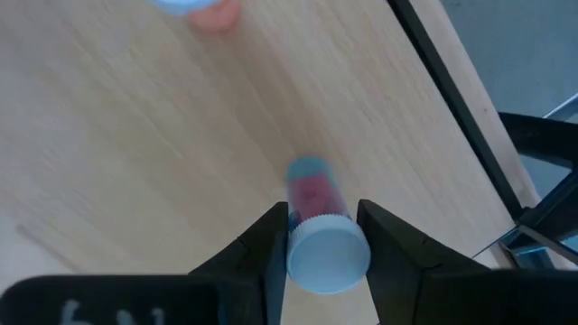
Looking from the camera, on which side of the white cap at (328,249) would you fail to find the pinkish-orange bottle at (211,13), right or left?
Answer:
right
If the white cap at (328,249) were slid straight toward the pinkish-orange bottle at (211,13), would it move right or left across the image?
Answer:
left
